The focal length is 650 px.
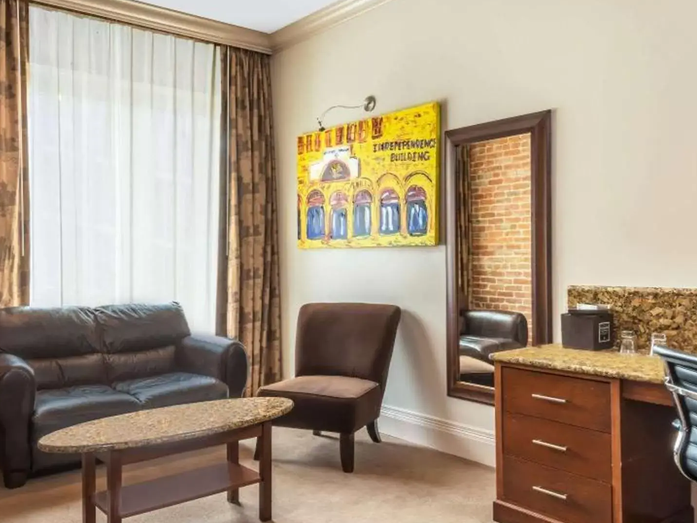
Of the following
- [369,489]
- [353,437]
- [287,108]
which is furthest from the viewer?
[287,108]

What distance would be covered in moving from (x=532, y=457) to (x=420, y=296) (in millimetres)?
1569

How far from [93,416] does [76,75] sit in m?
2.37

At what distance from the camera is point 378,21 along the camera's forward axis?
14.7 ft

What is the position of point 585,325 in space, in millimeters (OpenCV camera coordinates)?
(1127, 306, 3125)

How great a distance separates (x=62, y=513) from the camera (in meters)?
3.15

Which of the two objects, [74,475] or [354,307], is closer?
[74,475]

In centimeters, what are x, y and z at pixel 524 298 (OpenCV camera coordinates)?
(98, 20, 365)

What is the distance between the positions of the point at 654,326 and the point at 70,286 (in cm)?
360

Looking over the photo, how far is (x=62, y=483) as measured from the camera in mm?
3566

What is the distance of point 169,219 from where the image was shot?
4.92 metres

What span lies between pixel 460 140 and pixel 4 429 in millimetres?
2994

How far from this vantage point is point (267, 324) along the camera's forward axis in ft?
17.6

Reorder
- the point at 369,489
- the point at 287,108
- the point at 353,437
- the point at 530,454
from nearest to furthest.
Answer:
the point at 530,454 → the point at 369,489 → the point at 353,437 → the point at 287,108

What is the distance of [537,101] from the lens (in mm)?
3568

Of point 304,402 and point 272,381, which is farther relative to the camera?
point 272,381

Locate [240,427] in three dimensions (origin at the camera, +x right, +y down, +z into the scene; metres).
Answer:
(-0.47, 0.73, 2.86)

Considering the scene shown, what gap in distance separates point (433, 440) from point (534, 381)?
4.89ft

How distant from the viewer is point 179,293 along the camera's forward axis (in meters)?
4.98

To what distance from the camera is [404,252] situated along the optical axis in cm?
438

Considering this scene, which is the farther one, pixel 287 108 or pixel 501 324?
pixel 287 108

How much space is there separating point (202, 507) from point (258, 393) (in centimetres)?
99

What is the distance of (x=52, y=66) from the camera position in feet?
14.4
